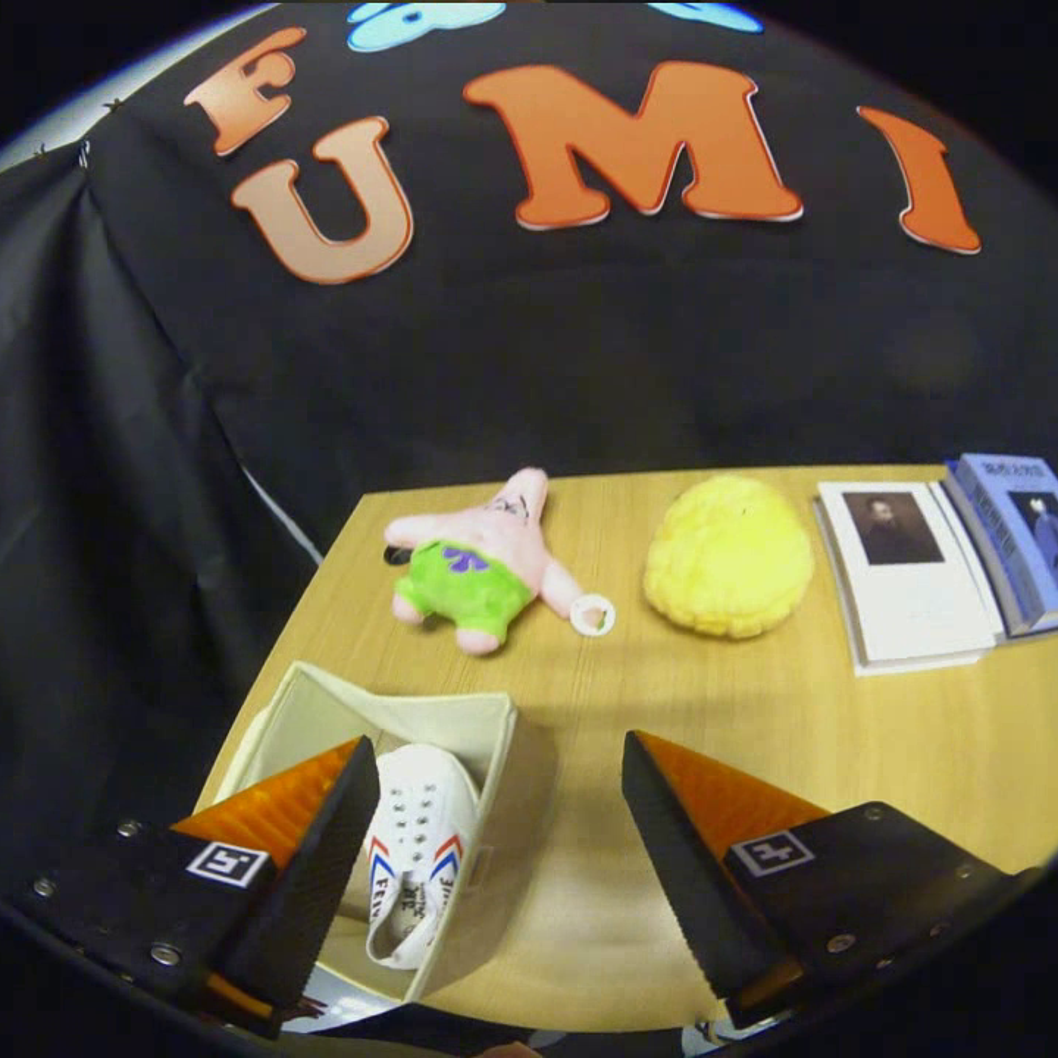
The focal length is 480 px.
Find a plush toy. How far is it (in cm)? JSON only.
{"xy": [479, 567], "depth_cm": 55.2}
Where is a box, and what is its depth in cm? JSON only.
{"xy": [316, 714], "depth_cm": 41.8}
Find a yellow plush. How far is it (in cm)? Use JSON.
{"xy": [728, 556], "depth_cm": 46.1}
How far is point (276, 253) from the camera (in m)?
0.61
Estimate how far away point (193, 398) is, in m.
0.78
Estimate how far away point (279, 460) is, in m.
0.97
